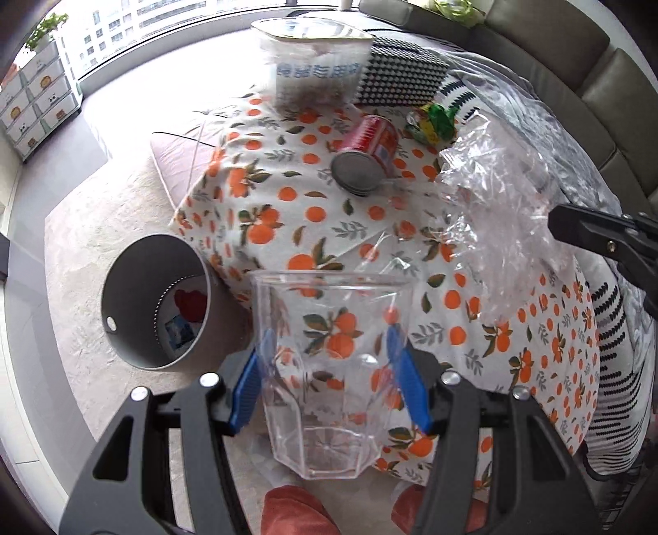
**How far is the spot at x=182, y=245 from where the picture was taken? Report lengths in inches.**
14.7in.

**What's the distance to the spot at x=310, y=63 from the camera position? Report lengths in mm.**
239mm.

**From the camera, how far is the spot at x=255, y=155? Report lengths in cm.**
29.1cm.

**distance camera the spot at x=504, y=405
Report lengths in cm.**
6.0cm.

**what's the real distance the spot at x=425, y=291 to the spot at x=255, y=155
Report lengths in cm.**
26.2cm.

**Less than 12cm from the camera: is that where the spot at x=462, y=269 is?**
No.

